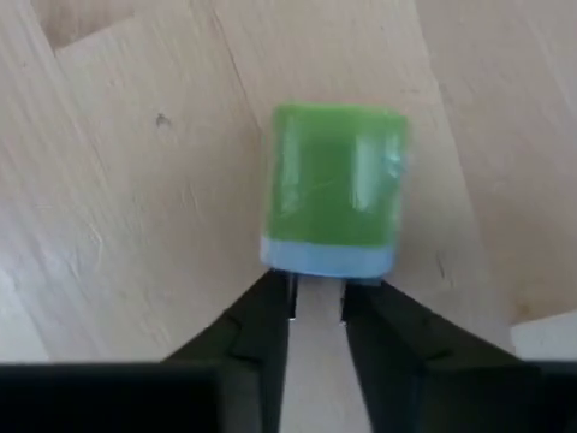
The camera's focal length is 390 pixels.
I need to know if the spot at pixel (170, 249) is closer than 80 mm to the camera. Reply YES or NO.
NO

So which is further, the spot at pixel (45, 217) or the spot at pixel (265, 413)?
the spot at pixel (45, 217)

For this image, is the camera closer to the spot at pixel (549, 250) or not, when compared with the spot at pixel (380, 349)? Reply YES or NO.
NO

